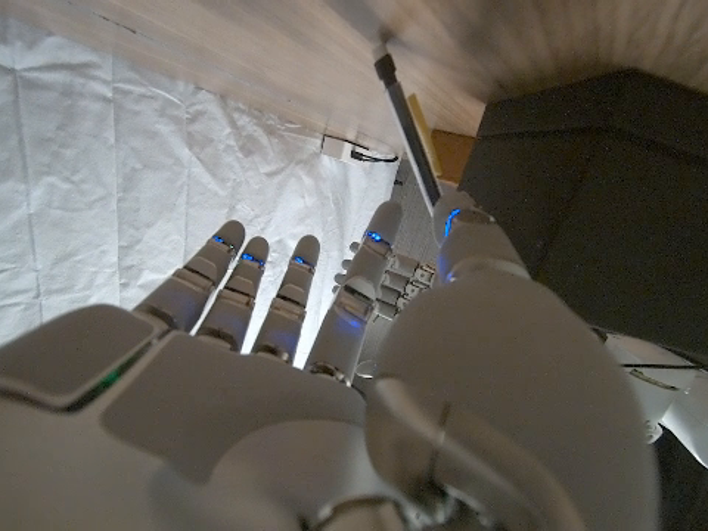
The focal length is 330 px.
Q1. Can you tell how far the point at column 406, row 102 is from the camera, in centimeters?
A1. Roughly 14.4 centimeters

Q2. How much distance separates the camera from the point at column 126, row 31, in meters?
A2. Roughly 0.255 meters

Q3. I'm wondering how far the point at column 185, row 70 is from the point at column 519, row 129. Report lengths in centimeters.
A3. Roughly 41.3 centimeters

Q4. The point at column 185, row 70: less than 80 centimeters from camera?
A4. Yes

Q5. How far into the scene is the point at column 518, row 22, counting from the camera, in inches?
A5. Roughly 4.0 inches

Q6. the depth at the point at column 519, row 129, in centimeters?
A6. Roughly 15.7 centimeters

